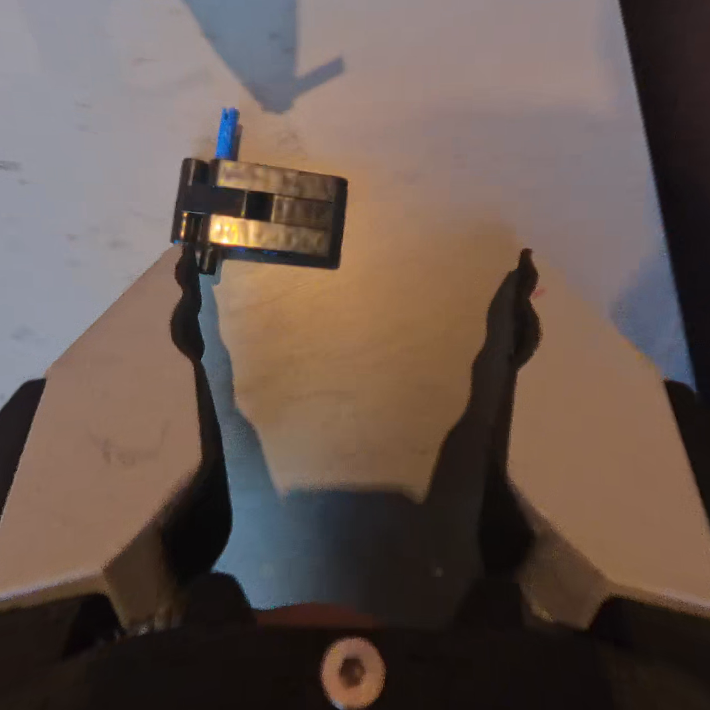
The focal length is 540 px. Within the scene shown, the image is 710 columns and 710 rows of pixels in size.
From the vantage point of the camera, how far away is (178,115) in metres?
0.152

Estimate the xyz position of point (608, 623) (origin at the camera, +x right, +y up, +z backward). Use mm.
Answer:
(28, -30, -65)

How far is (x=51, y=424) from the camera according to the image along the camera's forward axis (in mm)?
82

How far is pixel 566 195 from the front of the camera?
0.160m

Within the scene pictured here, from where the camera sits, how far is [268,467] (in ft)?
0.496

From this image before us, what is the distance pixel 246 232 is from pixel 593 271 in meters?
0.102

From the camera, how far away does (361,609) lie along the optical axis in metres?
0.151

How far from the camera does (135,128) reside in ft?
0.496

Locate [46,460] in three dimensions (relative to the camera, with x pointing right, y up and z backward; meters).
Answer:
(-0.043, -0.014, -0.077)

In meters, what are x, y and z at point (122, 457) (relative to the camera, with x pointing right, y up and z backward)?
(-0.032, -0.013, -0.077)

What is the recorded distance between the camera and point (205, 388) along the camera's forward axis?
89mm

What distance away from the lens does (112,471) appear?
7.5 centimetres

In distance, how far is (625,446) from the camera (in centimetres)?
7.8

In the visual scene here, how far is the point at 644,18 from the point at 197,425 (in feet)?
0.633
